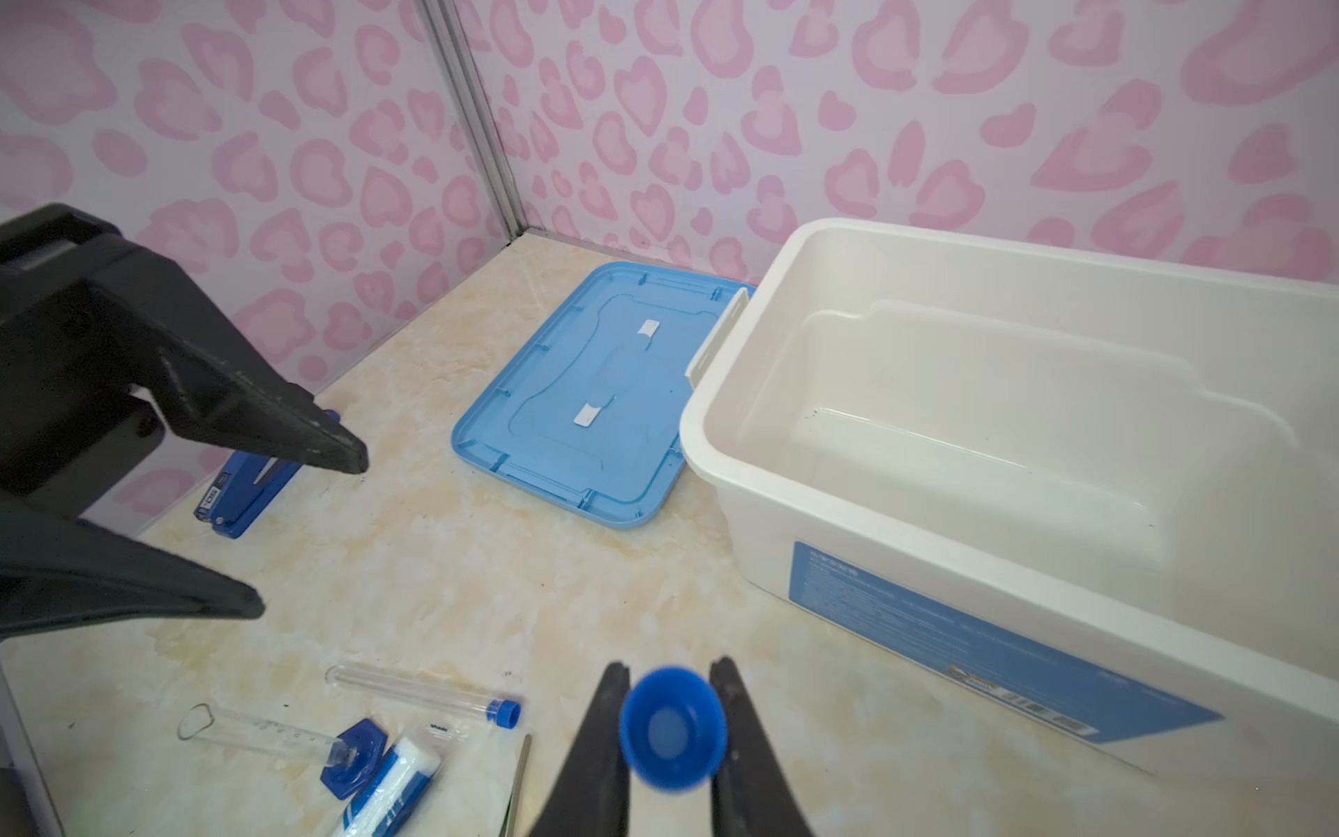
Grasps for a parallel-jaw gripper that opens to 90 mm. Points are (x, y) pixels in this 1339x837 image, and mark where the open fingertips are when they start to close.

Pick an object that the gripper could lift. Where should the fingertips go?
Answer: [[497, 750], [512, 686]]

